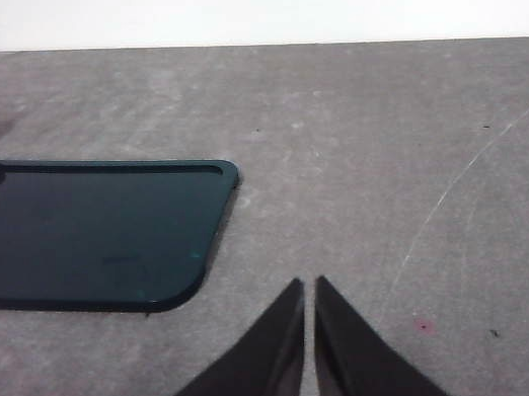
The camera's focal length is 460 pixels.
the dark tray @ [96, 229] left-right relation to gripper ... left
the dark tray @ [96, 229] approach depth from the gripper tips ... 0.193m
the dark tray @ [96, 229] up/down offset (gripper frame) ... 0.079m down
